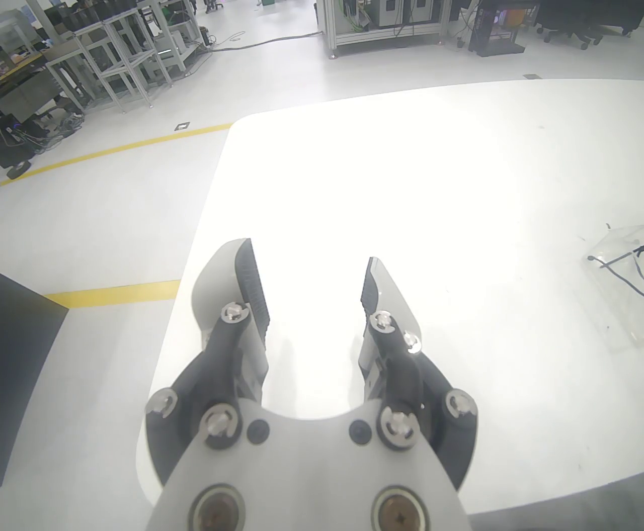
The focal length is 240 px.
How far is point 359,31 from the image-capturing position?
2.383 m

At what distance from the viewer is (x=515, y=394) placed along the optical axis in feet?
0.574

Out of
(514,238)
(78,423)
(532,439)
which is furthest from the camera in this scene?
(78,423)

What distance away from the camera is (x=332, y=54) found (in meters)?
2.536

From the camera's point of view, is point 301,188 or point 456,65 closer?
point 301,188

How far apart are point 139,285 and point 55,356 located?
0.494 m

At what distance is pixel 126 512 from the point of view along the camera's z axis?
71.7cm

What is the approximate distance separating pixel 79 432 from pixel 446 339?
1.383m

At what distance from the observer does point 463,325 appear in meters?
0.210

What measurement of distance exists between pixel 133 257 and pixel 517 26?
3.777 metres

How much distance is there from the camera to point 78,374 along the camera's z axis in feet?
3.265

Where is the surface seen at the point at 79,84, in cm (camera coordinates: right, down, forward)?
(-287.8, -223.0, 265.4)

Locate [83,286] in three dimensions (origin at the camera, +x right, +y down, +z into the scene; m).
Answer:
(-1.265, 0.115, 1.258)

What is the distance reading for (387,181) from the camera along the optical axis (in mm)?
323

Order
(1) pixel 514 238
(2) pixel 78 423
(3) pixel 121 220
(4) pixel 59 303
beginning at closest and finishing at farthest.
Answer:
1. (1) pixel 514 238
2. (2) pixel 78 423
3. (4) pixel 59 303
4. (3) pixel 121 220

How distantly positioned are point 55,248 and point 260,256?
199.9cm

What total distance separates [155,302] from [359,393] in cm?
125.7

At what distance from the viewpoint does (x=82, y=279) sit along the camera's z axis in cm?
128.3

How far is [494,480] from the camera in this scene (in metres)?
0.149

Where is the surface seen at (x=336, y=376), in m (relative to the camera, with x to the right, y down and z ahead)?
(0.020, 0.094, 0.202)

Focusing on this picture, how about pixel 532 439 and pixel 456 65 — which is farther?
pixel 456 65

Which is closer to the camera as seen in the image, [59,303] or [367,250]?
[367,250]

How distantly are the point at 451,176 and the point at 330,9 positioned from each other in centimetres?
308.1
